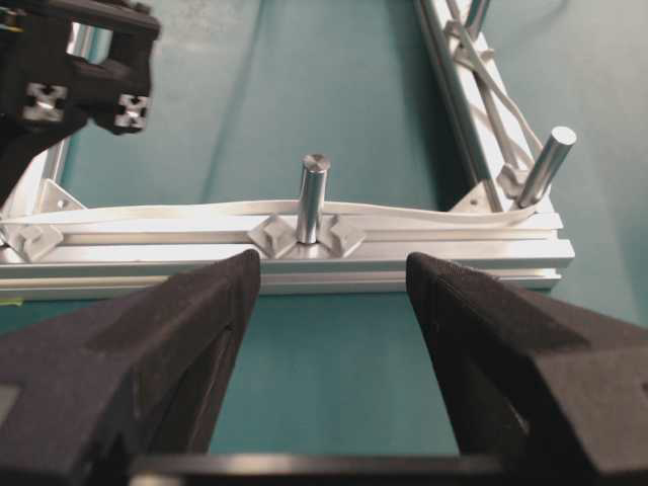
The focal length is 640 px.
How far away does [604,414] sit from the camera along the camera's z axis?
88mm

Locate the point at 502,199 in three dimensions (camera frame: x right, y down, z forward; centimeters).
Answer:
(10.2, -2.1, 34.5)

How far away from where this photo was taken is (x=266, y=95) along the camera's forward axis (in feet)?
1.382

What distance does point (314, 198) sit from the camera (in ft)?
0.949

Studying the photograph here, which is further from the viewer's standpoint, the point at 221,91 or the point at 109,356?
the point at 221,91

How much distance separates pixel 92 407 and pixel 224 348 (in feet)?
0.204

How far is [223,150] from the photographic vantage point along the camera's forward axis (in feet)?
1.271

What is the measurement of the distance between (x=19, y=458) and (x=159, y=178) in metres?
0.308

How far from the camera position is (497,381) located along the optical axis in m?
0.109

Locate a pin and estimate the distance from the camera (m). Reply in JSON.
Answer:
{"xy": [313, 197], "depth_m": 0.289}

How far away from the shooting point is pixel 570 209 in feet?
1.262

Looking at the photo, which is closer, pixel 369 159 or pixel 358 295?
pixel 358 295

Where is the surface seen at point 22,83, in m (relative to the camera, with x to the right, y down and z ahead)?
(-0.094, -0.050, 0.209)

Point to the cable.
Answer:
(203,210)

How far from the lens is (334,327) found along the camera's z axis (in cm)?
32.0

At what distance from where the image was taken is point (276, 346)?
12.22 inches

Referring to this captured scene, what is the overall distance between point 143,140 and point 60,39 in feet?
0.580

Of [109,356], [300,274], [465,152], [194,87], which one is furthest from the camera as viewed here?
[194,87]

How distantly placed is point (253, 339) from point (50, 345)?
226 millimetres
